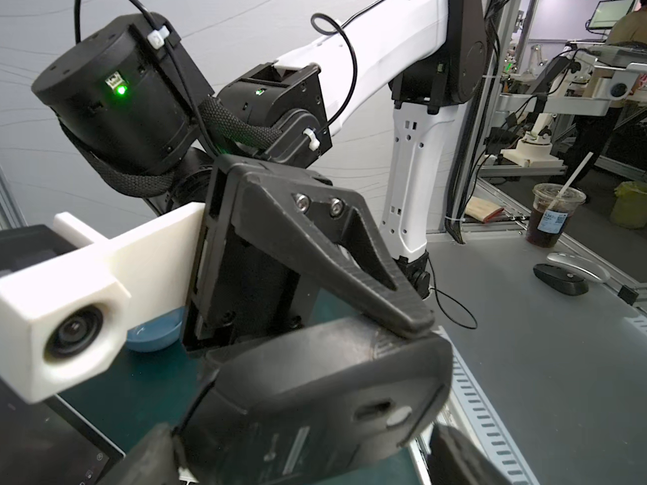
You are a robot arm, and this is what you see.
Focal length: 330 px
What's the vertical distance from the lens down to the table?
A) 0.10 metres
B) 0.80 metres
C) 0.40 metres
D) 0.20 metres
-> C
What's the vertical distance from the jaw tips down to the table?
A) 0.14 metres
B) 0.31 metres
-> B
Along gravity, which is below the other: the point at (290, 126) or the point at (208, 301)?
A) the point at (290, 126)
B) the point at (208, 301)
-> B
